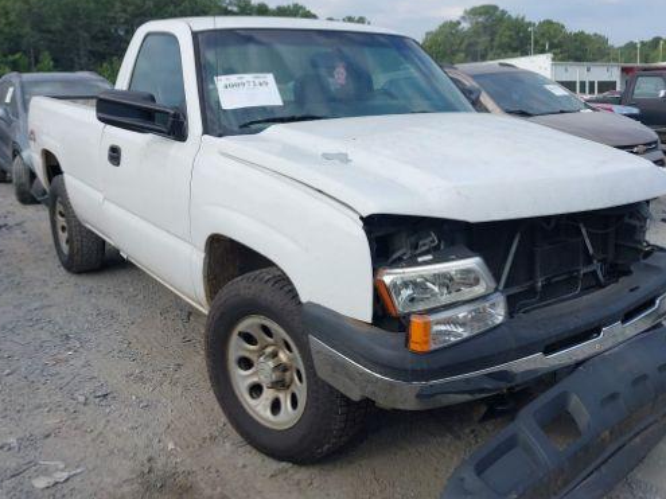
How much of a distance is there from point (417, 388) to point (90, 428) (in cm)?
191

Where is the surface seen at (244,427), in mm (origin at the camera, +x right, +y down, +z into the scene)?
(-393, 789, 3179)

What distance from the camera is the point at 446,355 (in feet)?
7.82

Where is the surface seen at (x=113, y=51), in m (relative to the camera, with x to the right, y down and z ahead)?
(-21.07, -19.04, 69.05)

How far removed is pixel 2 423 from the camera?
3601 millimetres

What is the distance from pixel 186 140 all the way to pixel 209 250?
0.57 m

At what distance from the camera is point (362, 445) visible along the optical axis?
3.24 meters

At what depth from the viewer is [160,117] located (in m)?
3.51

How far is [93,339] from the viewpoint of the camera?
4.67 metres

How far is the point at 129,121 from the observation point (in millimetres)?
3594

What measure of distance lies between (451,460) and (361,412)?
1.94ft

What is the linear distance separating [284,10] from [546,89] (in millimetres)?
23691

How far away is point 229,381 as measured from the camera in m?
3.24

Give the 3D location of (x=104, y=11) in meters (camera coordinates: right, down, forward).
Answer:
(-21.79, -22.73, 68.48)

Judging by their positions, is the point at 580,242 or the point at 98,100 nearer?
the point at 580,242

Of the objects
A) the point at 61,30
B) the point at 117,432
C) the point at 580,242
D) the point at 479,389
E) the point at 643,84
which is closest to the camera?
the point at 479,389

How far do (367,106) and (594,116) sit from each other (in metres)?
5.01

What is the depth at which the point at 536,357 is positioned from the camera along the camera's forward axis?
8.31 feet

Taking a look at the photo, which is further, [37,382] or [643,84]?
[643,84]

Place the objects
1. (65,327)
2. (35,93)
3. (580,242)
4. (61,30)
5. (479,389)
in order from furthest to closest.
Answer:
(61,30) → (35,93) → (65,327) → (580,242) → (479,389)

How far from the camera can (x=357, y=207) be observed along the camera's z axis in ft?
8.10

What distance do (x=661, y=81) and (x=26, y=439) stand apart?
1328 centimetres

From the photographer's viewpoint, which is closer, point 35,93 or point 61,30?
point 35,93
